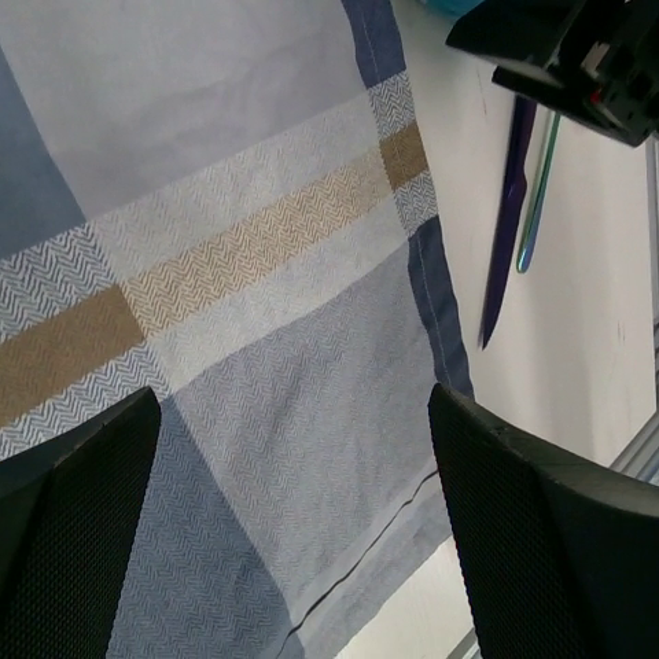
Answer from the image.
Operator: What distance lies between the teal-handled utensil at pixel (530, 234) and the tips of the gripper, in centimeters? Answer in JSON.
Robot: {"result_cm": 29.0}
Operator: to reach the dark blue knife do the jaws go right? Answer in JSON.
Robot: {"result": true}
Operator: Tell me how much farther the gripper must advance to line up with the dark blue knife. [centimeters] Answer in JSON.
Robot: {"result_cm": 21.4}
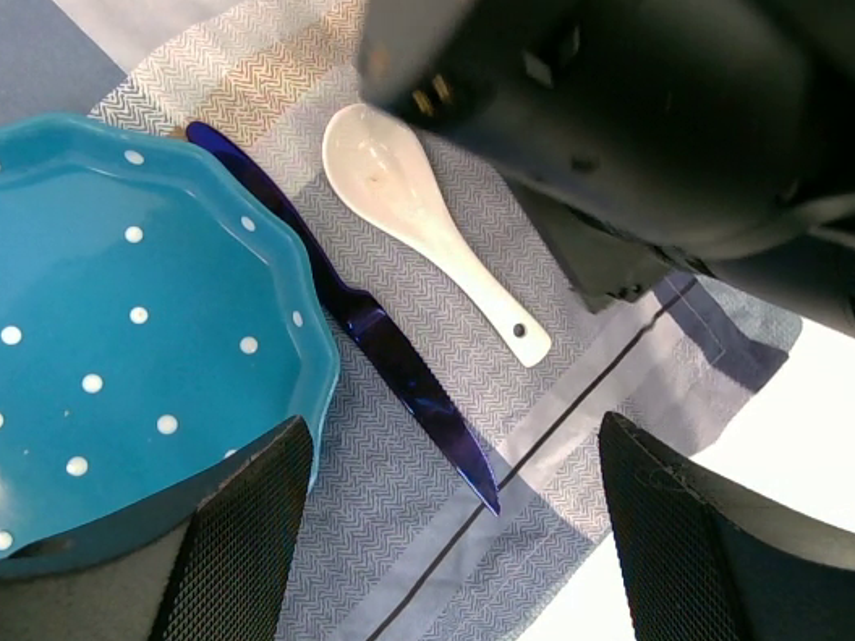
Operator: What distance lies between the white ceramic spoon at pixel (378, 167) and the tips of the gripper, in centimeters? Answer in JSON.
Robot: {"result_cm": 15.5}
Operator: to reach the glossy purple knife do the jaws go right? Answer in JSON.
Robot: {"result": false}
Operator: Tell me how much farther the gripper must advance to line up with the glossy purple knife. [centimeters] Answer in JSON.
Robot: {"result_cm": 10.0}
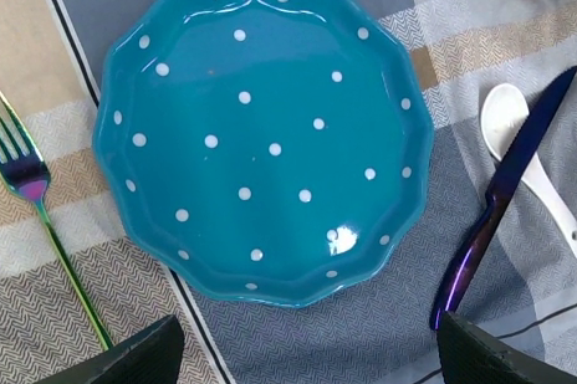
Operator: What distance lies between the glossy blue-purple knife and the tips of the gripper, in centimeters? Answer in JSON.
Robot: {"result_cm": 24.8}
Operator: to reach the teal plate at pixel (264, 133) do the jaws go right? Answer in JSON.
Robot: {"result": false}
Operator: Tell me how much farther the gripper must advance to line up with the teal plate. [centimeters] Answer in JSON.
Robot: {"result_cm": 16.9}
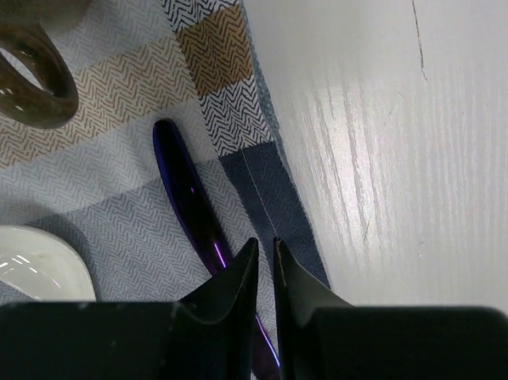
Operator: What distance lies between the glossy purple knife and the tips of the gripper, in centimeters? Answer in JSON.
Robot: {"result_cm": 3.8}
Operator: to reach the white ceramic spoon do the jaws go right? Answer in JSON.
Robot: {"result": false}
